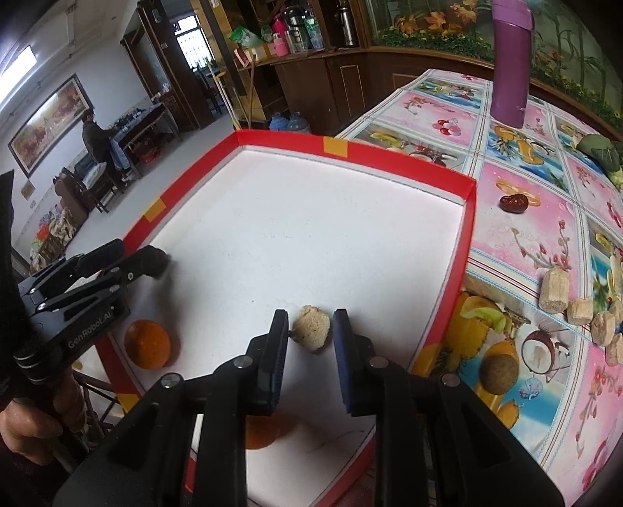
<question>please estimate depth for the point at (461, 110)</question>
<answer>roughly 270 millimeters</answer>
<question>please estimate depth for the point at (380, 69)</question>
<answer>roughly 990 millimeters</answer>
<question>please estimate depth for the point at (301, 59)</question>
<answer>roughly 1063 millimeters</answer>
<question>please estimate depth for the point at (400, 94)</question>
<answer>roughly 306 millimeters</answer>
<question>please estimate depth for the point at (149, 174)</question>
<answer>roughly 2578 millimeters</answer>
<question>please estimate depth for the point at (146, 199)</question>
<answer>roughly 2121 millimeters</answer>
